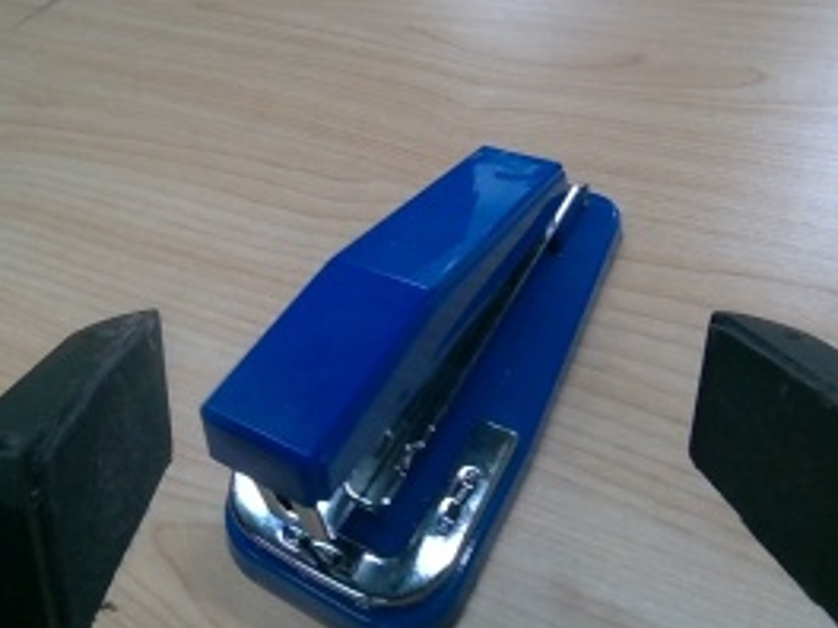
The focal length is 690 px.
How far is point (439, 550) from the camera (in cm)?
14.0
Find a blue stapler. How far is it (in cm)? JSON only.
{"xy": [376, 413], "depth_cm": 11.8}
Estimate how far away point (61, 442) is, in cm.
6.7
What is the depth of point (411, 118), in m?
0.25
